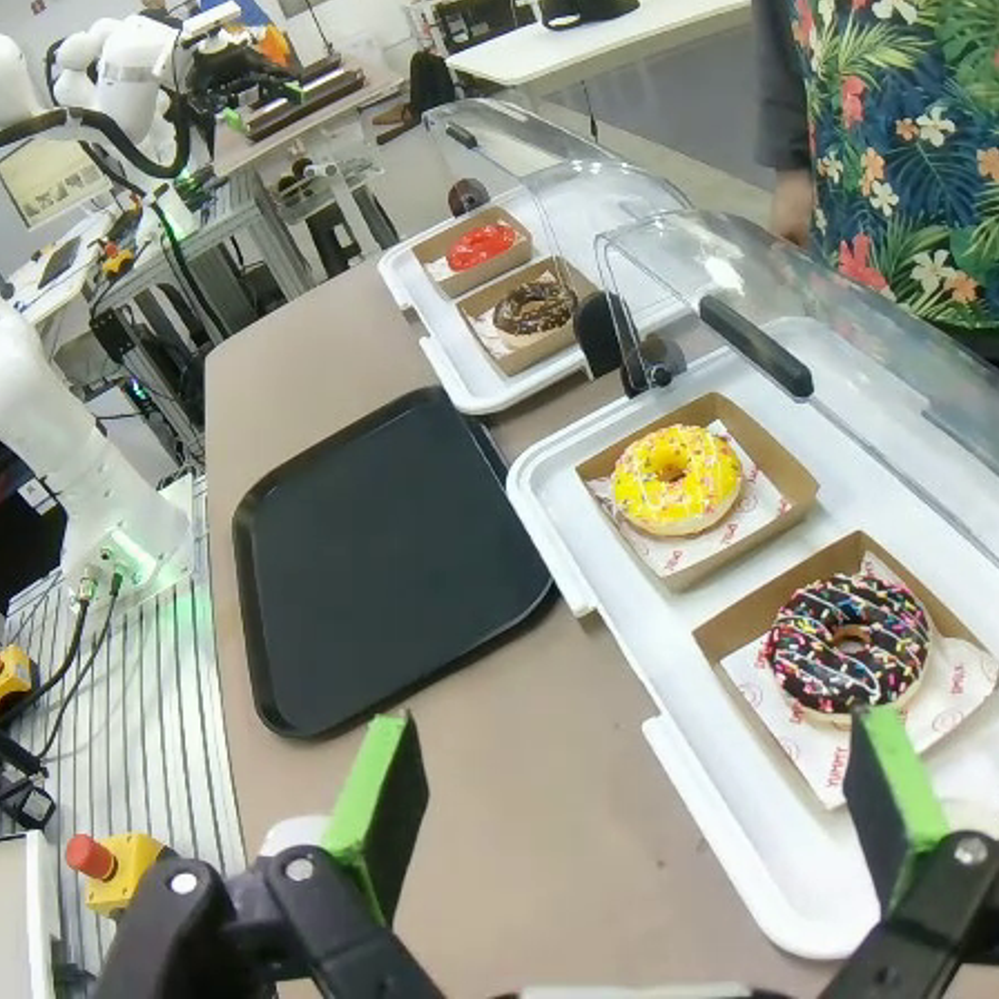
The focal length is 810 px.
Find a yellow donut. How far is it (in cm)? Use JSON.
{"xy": [679, 476], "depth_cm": 58.5}
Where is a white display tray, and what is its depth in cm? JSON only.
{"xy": [788, 852], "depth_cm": 38.8}
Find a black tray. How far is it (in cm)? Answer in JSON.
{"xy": [386, 558], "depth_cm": 65.3}
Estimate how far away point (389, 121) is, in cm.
401.4
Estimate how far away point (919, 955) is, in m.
0.088
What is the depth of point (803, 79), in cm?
68.3
